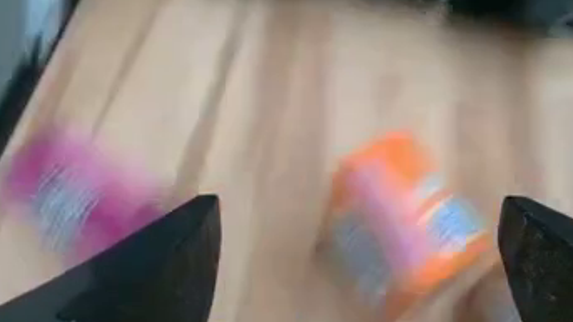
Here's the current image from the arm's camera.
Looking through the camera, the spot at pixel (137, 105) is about 42 cm away.
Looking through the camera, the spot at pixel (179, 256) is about 8 cm away.
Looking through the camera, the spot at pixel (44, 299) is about 7 cm away.
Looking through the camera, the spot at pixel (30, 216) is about 37 cm away.
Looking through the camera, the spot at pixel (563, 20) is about 46 cm away.
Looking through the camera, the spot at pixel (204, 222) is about 9 cm away.
